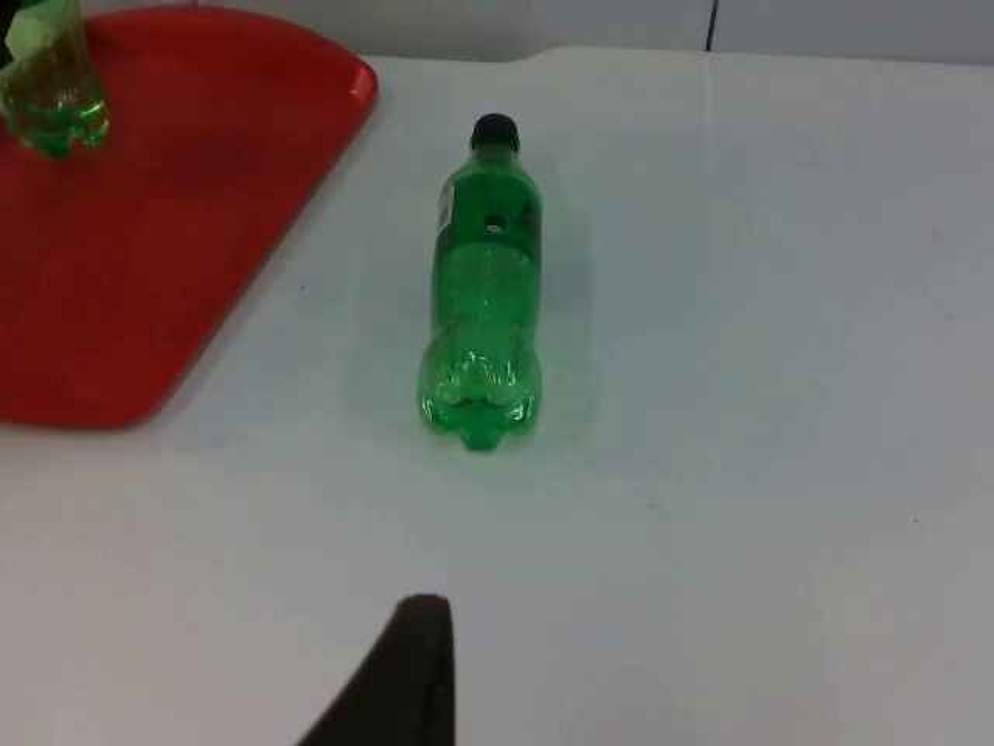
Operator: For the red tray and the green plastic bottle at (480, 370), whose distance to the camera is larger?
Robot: red tray
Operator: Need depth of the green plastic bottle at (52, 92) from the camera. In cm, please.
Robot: 57.3
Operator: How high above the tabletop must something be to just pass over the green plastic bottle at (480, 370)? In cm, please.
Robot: 6.0
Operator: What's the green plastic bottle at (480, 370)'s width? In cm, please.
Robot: 5.6
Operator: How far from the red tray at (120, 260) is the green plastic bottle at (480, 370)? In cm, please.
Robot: 26.1
